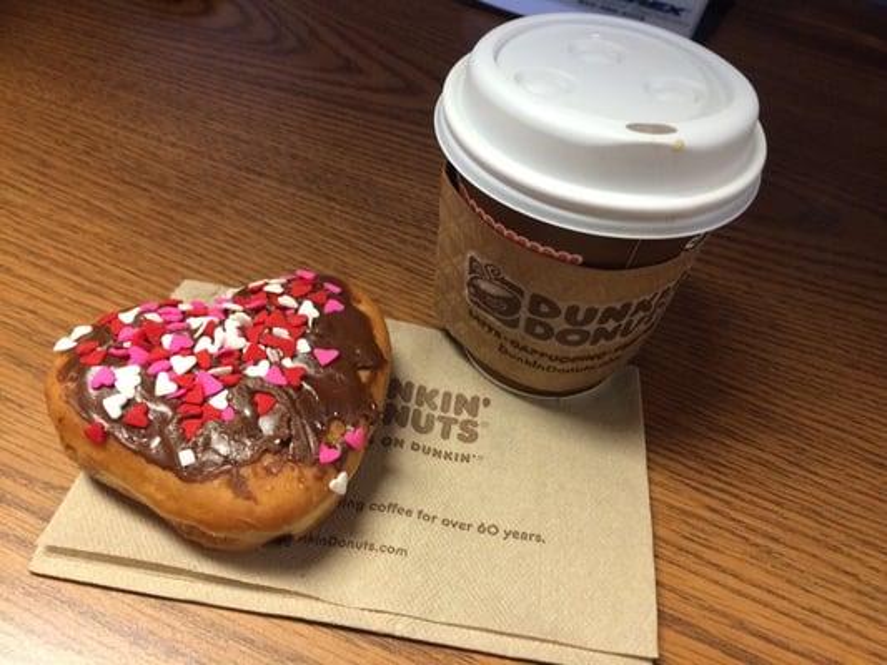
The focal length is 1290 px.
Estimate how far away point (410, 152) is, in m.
0.503
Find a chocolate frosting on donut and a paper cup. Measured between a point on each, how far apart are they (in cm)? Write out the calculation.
Chocolate frosting on donut: pixel (242, 408), depth ≈ 34.8 cm
Paper cup: pixel (581, 190), depth ≈ 34.1 cm
Difference across the image ≈ 10.8 cm
Depth difference = 34.8 - 34.1 = 0.7 cm
Straight-line distance = sqrt(difference across the image^2 + depth difference^2) = sqrt(10.8^2 + 0.7^2) = 10.8 cm
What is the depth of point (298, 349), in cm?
36.2
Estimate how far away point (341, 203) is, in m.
0.471
